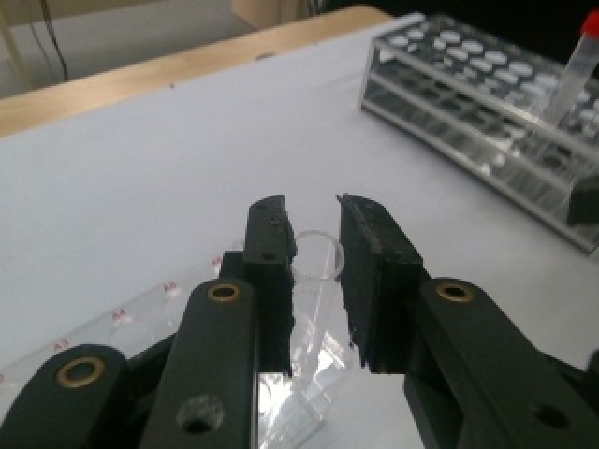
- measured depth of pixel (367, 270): 86 mm
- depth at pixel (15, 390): 143 mm
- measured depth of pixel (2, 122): 381 mm
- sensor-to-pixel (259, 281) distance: 79 mm
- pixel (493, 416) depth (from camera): 50 mm
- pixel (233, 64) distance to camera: 495 mm
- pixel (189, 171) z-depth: 333 mm
